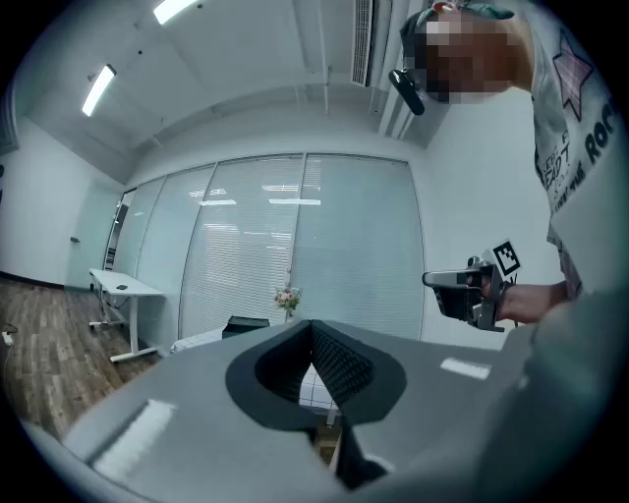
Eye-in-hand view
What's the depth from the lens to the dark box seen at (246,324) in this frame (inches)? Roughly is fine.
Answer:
about 30 in
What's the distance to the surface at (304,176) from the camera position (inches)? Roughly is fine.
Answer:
about 54 in
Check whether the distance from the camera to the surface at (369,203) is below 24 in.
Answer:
no
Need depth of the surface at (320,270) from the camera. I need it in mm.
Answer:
about 1142 mm
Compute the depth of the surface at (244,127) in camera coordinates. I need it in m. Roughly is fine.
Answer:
about 1.66 m
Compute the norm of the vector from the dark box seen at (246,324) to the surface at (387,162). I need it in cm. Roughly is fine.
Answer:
about 191 cm
